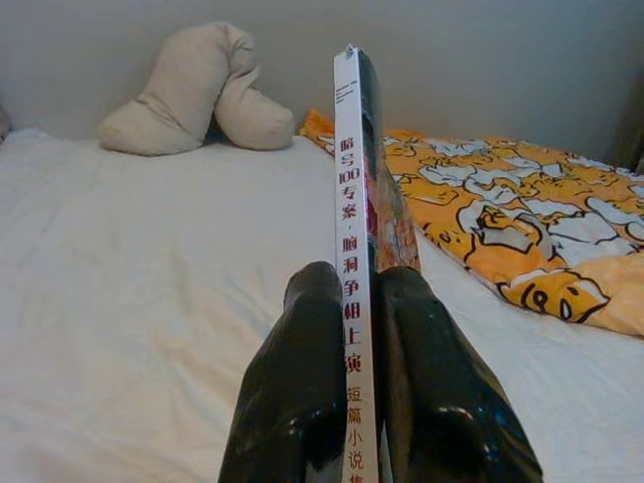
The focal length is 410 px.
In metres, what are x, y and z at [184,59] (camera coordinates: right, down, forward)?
(-0.325, -0.422, 0.946)

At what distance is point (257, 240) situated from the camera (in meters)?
0.571

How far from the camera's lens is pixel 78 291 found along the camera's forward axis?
0.442m

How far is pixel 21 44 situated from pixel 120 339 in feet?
3.112

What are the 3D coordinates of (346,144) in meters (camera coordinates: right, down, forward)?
(0.005, -0.024, 0.103)

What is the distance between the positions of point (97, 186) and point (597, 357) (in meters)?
0.768

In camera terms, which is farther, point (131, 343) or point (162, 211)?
point (162, 211)

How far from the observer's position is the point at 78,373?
0.340m

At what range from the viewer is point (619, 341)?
43.3 cm

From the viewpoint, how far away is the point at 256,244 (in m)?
0.565

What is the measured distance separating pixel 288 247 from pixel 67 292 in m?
0.262

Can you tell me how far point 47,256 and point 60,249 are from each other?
0.063 ft

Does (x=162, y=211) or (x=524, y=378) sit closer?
(x=524, y=378)

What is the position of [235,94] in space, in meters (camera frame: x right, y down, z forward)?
(-0.219, -0.362, 1.004)

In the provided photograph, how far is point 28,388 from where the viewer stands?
32.2 cm

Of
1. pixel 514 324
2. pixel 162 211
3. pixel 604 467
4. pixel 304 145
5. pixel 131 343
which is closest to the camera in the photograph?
pixel 604 467

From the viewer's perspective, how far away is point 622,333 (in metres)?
0.445

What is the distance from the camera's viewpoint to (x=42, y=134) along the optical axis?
0.926m

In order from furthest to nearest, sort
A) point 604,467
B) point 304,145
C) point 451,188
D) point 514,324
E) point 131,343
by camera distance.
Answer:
point 304,145 > point 451,188 > point 514,324 > point 131,343 > point 604,467

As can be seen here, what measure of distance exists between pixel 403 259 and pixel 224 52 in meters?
0.985

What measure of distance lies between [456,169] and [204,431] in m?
0.760

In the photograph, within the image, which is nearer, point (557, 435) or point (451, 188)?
point (557, 435)

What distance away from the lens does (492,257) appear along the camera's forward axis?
556mm
